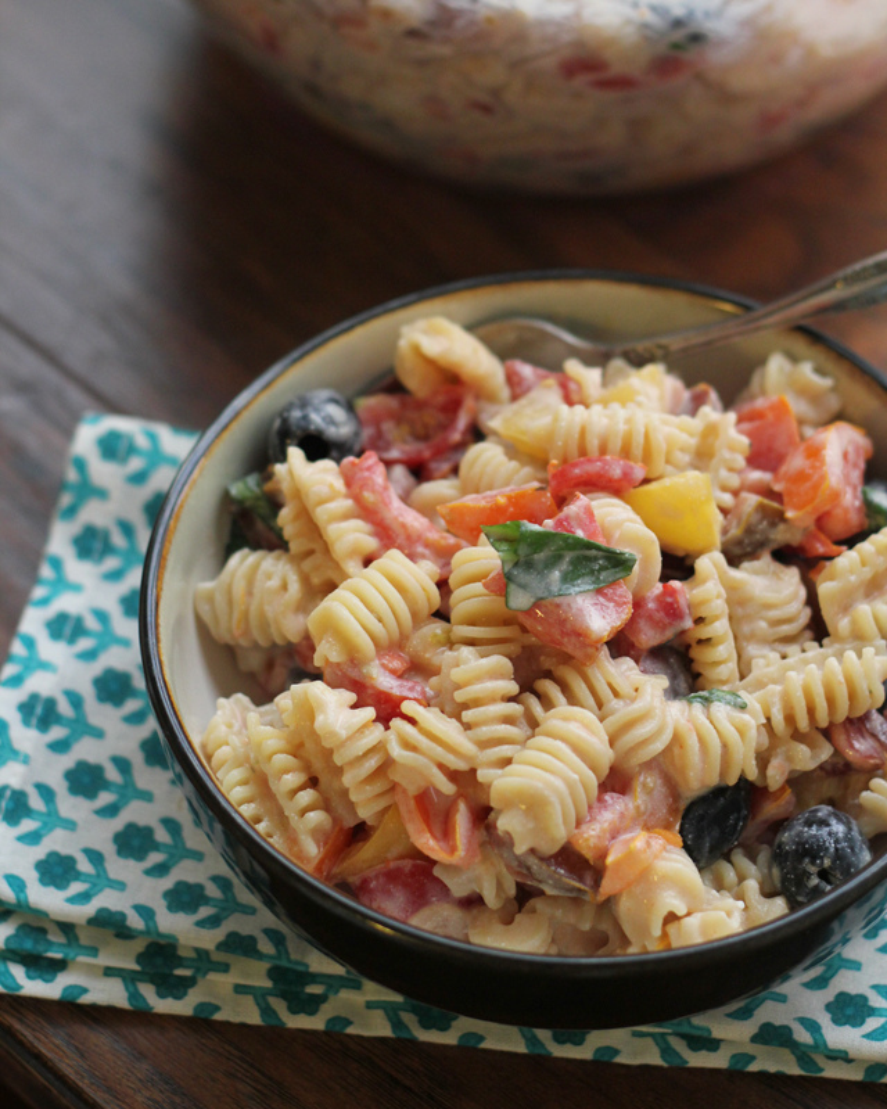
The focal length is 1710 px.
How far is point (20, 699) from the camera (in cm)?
33.6
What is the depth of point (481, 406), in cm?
33.9
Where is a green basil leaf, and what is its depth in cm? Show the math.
Pixel: (552, 563)
Edge pixels: (499, 556), (631, 570)
Size in the image = sqrt((631 - 499)**2 + (570 - 556)**2) = 133 px
Physical size ~ 2.1 cm
Depth = focal length * physical size / size in the image = 1710 * 2.1 / 133 = 27.0 cm
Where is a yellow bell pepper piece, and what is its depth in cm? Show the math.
Pixel: (679, 512)
Edge pixels: (638, 485), (719, 544)
Size in the image = sqrt((719 - 638)**2 + (544 - 485)**2) = 100 px
Physical size ~ 1.8 cm
Depth = focal length * physical size / size in the image = 1710 * 1.8 / 100 = 30.8 cm
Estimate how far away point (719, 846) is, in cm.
28.1
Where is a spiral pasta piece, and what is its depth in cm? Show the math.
Pixel: (606, 435)
Edge pixels: (491, 426), (693, 441)
Size in the image = sqrt((693 - 491)**2 + (441 - 426)**2) = 203 px
Physical size ~ 3.6 cm
Depth = focal length * physical size / size in the image = 1710 * 3.6 / 203 = 30.3 cm
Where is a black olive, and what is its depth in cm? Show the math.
Pixel: (817, 853)
Edge pixels: (779, 889), (853, 819)
Size in the image = sqrt((853 - 779)**2 + (889 - 819)**2) = 102 px
Physical size ~ 1.6 cm
Depth = focal length * physical size / size in the image = 1710 * 1.6 / 102 = 26.8 cm
